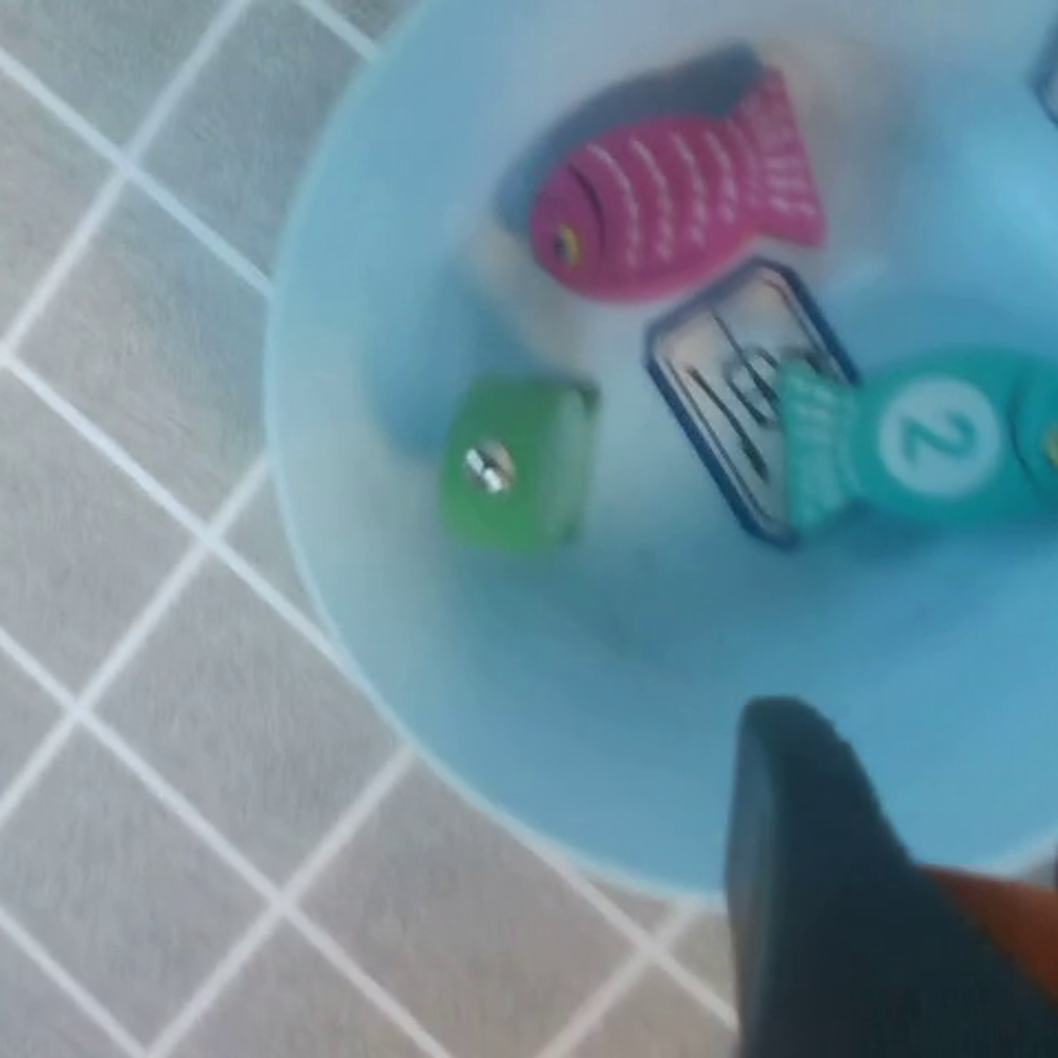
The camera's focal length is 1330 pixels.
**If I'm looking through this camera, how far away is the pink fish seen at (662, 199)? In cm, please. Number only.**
19.4

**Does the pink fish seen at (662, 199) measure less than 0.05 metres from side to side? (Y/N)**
Y

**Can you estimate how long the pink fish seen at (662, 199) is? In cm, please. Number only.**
4.1

